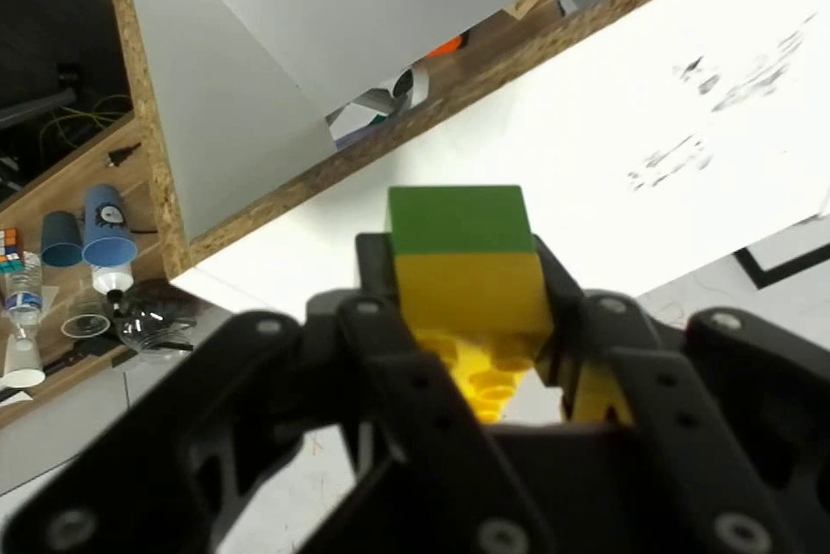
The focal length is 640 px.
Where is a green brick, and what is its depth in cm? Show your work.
Pixel: (446, 220)
Endpoints: (388, 221), (526, 219)
Apparent size = √((526 − 388)² + (221 − 219)²) = 138 px
Real size ≈ 3.5 cm
Depth = focal length × real size ÷ apparent size = 640 × 3.5 ÷ 138 = 16.2 cm
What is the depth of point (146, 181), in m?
1.181
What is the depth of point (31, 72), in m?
1.688
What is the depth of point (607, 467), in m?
0.091
